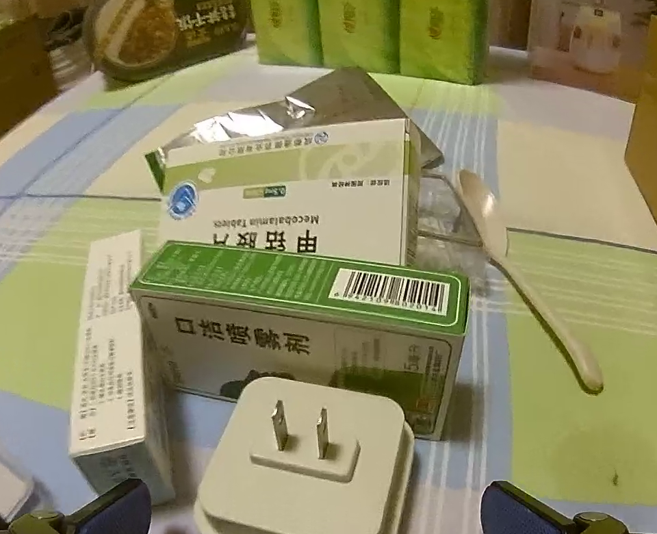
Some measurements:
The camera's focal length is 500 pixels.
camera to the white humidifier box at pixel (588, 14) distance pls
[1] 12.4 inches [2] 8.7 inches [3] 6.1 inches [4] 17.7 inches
[4]
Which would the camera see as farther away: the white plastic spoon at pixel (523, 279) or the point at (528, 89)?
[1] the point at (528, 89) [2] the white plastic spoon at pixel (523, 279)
[1]
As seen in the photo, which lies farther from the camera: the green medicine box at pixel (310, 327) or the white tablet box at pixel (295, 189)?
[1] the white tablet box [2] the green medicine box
[1]
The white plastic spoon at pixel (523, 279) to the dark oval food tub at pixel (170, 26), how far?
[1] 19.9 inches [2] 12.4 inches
[1]
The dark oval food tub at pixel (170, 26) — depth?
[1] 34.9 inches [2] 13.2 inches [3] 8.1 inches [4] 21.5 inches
[4]
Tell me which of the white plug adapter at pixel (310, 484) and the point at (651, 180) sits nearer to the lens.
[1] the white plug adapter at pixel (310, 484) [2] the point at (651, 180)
[1]
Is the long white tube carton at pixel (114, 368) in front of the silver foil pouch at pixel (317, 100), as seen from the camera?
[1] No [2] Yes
[2]
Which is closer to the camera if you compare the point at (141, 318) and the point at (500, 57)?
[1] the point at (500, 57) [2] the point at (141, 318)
[2]
